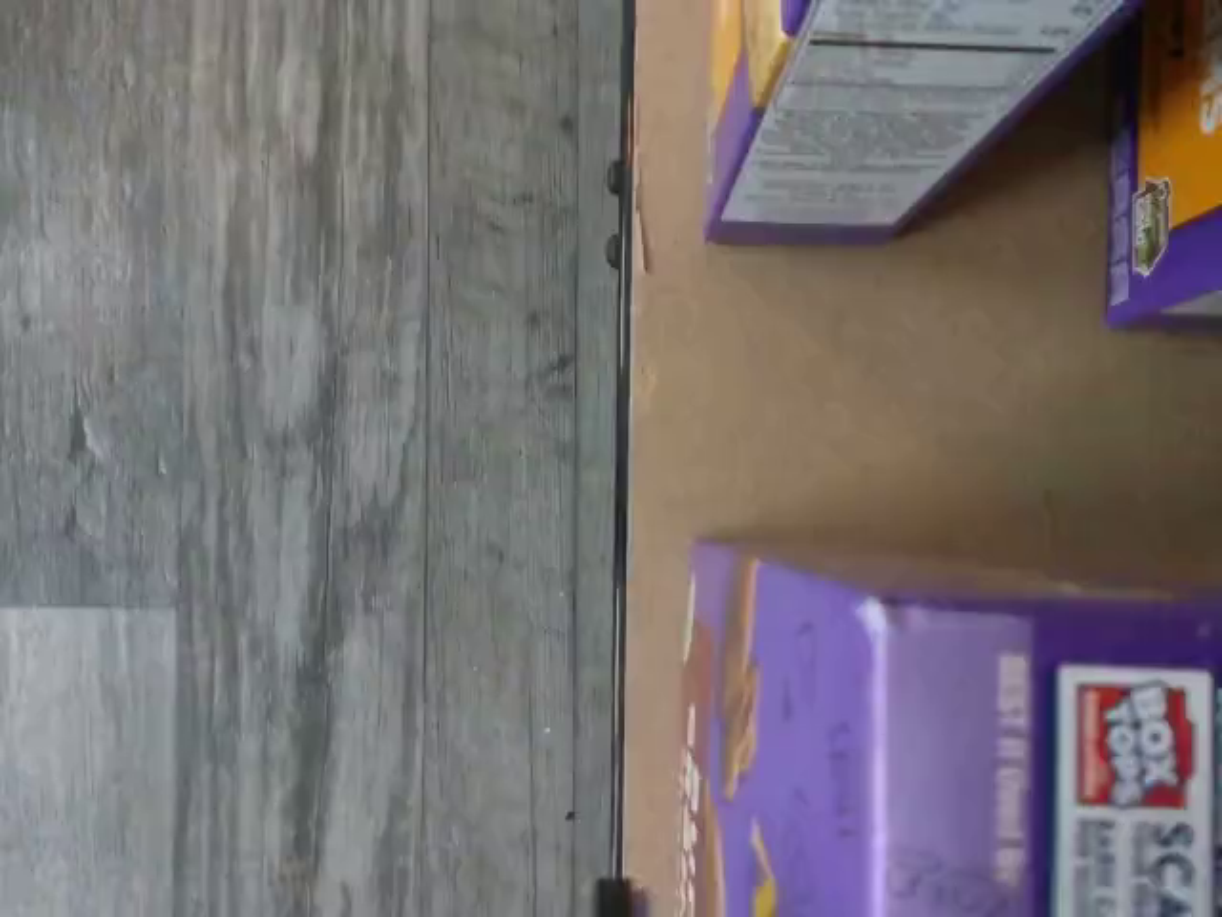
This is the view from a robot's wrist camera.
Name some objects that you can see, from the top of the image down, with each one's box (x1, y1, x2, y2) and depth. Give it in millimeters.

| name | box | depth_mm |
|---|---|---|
| purple cardboard box | [705, 0, 1138, 243] | 203 |
| purple cardboard box | [1107, 0, 1222, 329] | 265 |
| purple cardboard box | [674, 544, 1222, 917] | 96 |

